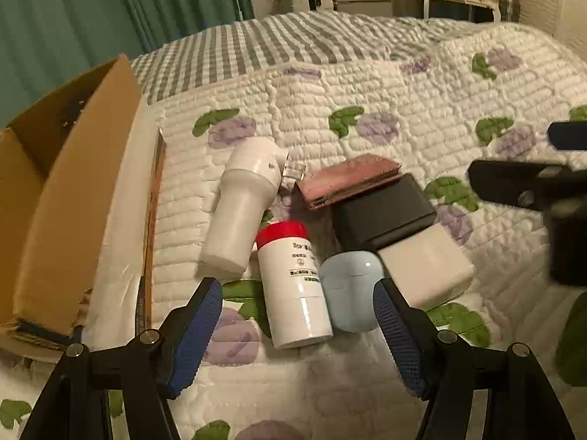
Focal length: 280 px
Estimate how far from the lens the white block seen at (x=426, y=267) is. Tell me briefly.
Depth: 6.1 inches.

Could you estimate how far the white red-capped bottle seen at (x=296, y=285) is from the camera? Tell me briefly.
6.0 inches.

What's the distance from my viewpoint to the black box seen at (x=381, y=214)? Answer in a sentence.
It's roughly 6.7 inches from the lens.

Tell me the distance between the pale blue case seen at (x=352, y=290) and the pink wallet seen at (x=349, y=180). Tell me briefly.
roughly 2.8 inches

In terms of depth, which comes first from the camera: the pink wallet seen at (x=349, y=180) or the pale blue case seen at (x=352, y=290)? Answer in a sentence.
Pretty sure it's the pale blue case.

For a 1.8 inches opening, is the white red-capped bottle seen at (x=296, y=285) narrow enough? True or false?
true

